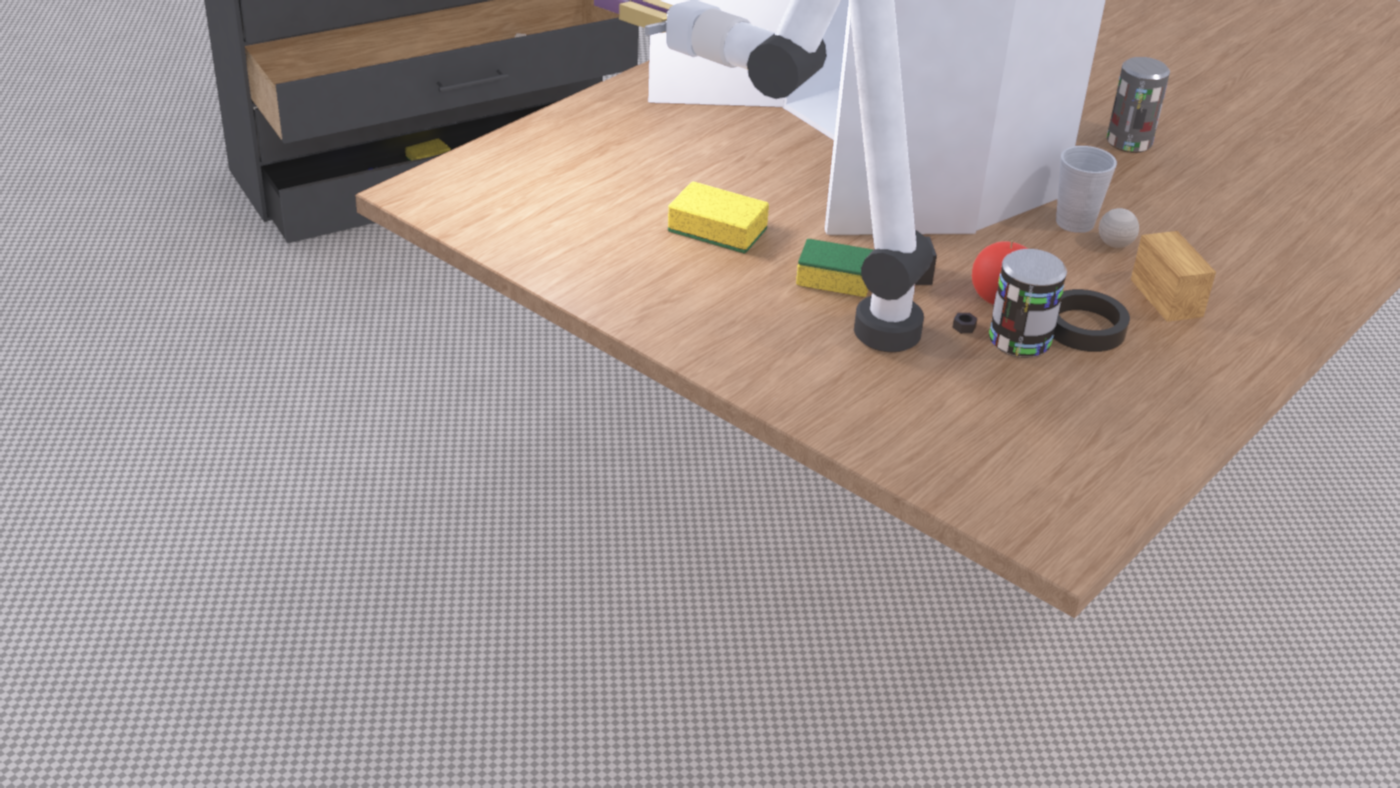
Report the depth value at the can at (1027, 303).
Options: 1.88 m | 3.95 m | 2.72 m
1.88 m

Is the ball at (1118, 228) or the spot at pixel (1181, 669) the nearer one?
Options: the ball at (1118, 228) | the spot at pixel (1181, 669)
the ball at (1118, 228)

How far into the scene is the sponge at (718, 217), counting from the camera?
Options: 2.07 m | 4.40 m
2.07 m

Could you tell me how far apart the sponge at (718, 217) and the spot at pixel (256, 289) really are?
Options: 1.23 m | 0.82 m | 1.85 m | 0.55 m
1.85 m

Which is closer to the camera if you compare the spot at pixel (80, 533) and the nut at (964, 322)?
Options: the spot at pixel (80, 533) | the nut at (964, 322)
the nut at (964, 322)

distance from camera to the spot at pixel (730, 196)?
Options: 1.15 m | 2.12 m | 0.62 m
2.12 m

